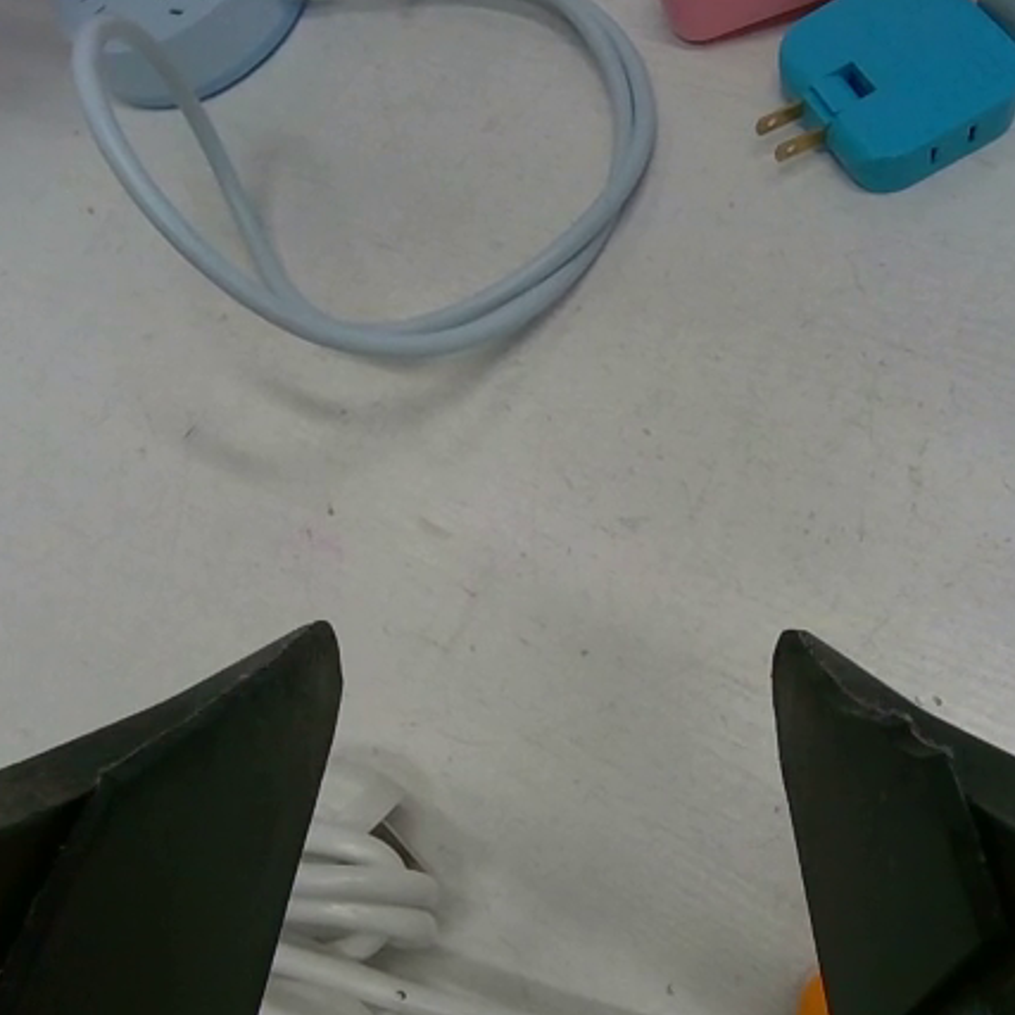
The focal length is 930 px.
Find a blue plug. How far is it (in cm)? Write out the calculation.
Location: (902, 72)
Edges: (778, 147), (995, 24)
Apparent size = sqrt((995 - 778)^2 + (147 - 24)^2) = 249 px
Actual size ≈ 7.0 cm
Depth = focal length * actual size / apparent size = 930 * 7.0 / 249 = 26.1 cm
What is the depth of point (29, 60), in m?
0.417
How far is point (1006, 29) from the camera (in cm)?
27.5
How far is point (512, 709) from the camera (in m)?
0.256
